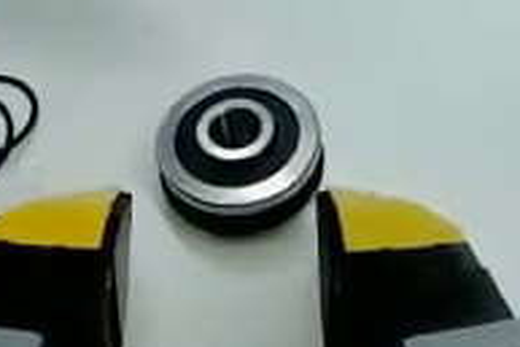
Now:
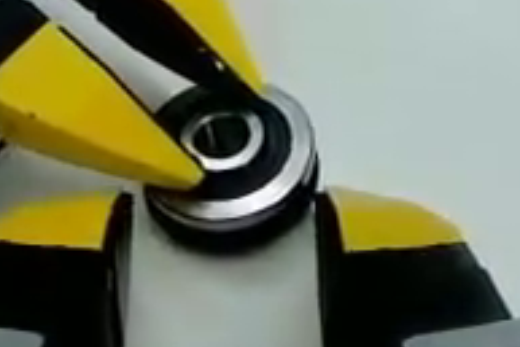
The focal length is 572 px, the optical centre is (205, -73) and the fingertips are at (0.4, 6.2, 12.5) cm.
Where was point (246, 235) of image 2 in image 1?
[255, 219]
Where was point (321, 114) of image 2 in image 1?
[329, 110]
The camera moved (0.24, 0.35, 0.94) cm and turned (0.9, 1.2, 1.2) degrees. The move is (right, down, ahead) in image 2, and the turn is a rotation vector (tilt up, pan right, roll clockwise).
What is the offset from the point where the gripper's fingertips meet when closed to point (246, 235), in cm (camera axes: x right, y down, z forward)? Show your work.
Same point in image 1: (255, 219)
Lens distortion: too large to triangulate
Depth ≈ 11.4 cm
Right of the camera ≈ 0.9 cm
Down from the camera ≈ 6.9 cm
Offset = (right, down, depth) - fingertips = (0.9, 6.9, 11.4) - (0.4, 6.2, 12.5) = (0.5, 0.7, -1.1) cm
If I closed now, would that point be between the fingertips? yes
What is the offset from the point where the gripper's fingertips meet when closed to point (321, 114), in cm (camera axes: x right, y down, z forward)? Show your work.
Same point in image 1: (329, 110)
Lens distortion: too large to triangulate
Depth ≈ 14.8 cm
Right of the camera ≈ 3.2 cm
Down from the camera ≈ 5.1 cm
Offset = (right, down, depth) - fingertips = (3.2, 5.1, 14.8) - (0.4, 6.2, 12.5) = (2.8, -1.1, 2.3) cm
If I closed now, would that point be between the fingertips? no
